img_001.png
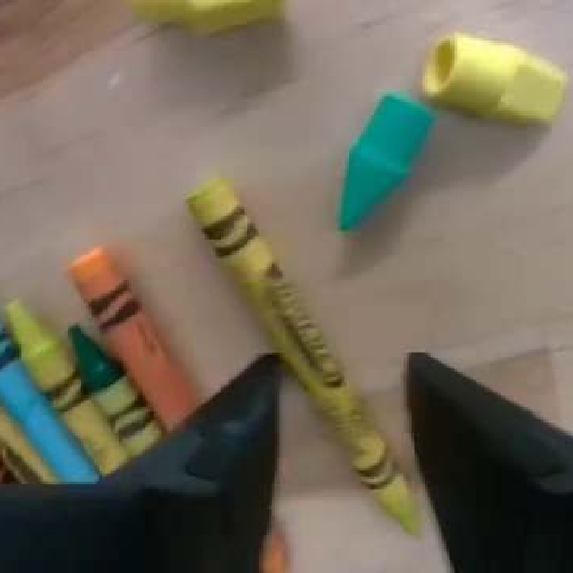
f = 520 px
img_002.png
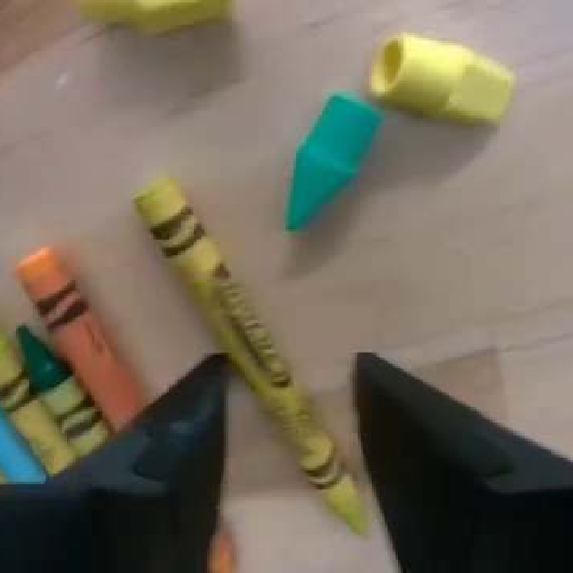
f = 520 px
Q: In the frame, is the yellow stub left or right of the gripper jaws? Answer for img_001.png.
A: Right.
